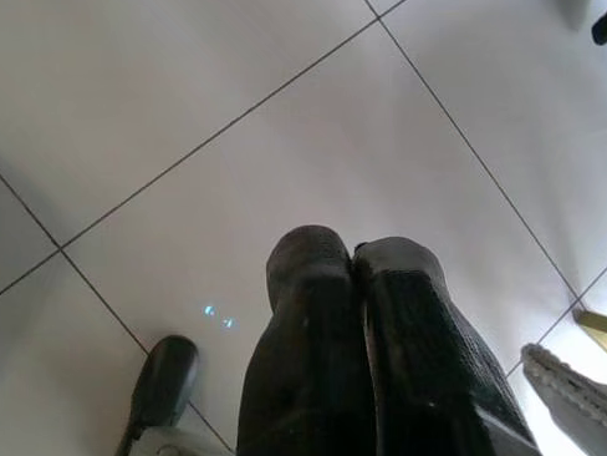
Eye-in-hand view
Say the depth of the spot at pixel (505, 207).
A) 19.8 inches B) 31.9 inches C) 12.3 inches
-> B
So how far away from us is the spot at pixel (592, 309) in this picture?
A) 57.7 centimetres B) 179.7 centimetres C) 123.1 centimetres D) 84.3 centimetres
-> D
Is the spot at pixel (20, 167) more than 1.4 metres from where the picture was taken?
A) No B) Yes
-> A
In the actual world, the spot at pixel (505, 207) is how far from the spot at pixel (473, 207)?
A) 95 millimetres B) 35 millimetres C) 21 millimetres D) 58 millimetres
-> D
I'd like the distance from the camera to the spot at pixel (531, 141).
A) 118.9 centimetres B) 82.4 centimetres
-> B
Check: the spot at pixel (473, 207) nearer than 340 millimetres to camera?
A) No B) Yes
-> A
